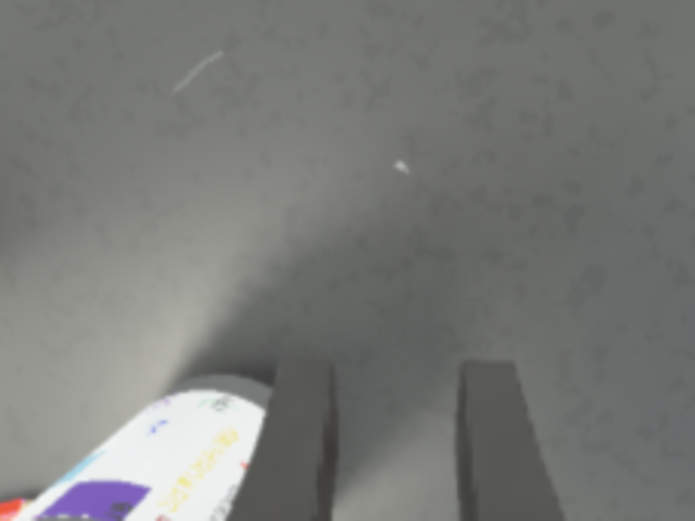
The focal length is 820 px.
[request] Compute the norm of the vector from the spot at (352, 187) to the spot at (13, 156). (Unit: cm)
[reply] 9.6cm
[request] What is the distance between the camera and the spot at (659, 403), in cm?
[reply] 21.5cm
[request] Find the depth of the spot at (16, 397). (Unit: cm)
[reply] 24.9cm
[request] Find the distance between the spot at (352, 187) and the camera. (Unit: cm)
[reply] 22.0cm
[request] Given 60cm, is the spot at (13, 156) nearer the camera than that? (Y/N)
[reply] Y
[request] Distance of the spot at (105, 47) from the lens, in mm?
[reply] 226mm
